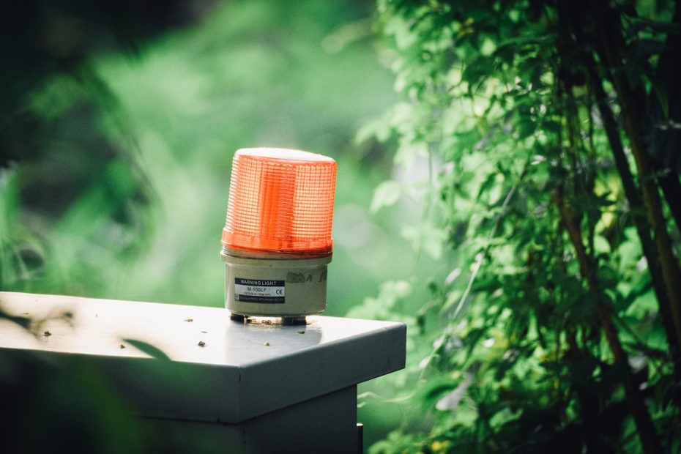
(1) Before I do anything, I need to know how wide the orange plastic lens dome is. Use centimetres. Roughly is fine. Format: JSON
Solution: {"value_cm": 10}
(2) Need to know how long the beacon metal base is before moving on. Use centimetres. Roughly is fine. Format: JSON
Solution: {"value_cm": 9}
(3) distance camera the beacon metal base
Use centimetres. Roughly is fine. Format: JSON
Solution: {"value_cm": 100}
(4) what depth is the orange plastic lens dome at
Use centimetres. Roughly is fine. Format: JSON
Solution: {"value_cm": 101}
